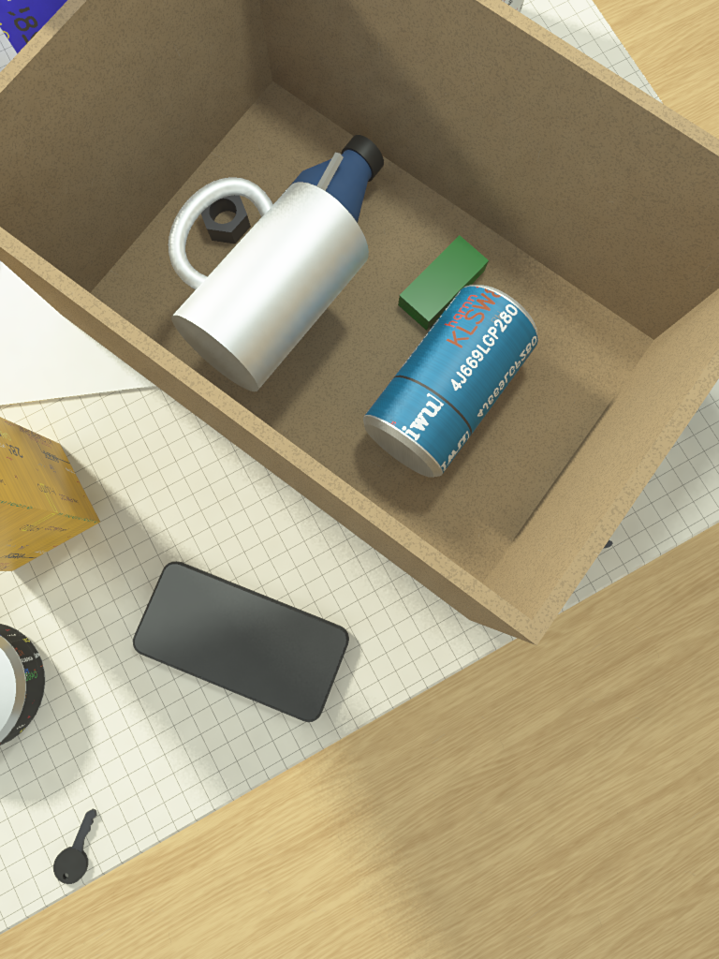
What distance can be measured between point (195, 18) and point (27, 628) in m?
0.42

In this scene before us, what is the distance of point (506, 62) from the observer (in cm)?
35.2

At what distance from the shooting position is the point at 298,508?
46.3 centimetres

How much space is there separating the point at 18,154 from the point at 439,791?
3.261 ft

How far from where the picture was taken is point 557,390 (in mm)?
472

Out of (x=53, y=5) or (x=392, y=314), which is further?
(x=392, y=314)

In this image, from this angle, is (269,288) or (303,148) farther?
(303,148)

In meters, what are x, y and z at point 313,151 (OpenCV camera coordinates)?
(-0.037, -0.259, 0.501)

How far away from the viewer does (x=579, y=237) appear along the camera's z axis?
435mm

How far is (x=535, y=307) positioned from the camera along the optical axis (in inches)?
18.98

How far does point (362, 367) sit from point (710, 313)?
8.97 inches

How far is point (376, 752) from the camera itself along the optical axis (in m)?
1.02

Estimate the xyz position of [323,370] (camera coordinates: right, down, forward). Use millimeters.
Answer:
(-27, -81, 474)

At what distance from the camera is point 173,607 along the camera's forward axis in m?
0.44

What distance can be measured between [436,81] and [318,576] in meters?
0.33

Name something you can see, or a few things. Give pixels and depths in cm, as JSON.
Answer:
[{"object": "can", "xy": [452, 379], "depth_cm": 40.5}, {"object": "nut", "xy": [230, 228], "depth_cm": 47.2}]

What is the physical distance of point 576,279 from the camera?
1.564ft
